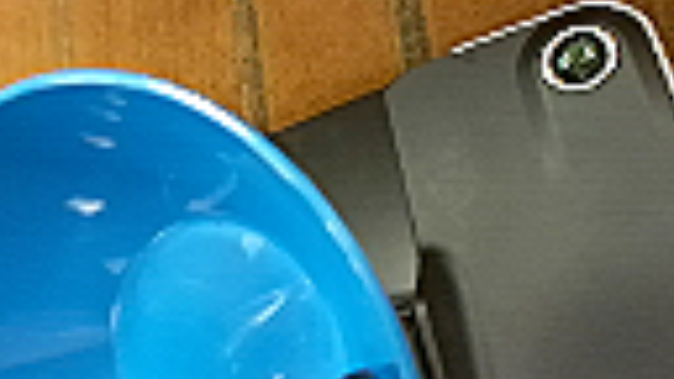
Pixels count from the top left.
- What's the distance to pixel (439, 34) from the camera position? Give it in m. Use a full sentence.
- Looking through the camera, pixel (439, 34) is about 0.749 metres away.
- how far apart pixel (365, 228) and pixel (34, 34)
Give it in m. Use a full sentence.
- The estimated distance from pixel (34, 34) to pixel (365, 228) is 1.259 metres.
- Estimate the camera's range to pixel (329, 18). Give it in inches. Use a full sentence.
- Pixel (329, 18) lies at roughly 33.0 inches from the camera.
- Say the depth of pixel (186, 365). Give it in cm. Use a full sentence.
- Measured from the camera, pixel (186, 365) is 17.9 centimetres away.
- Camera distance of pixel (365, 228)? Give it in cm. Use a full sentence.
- Seen from the camera, pixel (365, 228) lies at a depth of 52.6 centimetres.
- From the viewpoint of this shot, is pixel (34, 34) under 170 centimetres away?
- yes
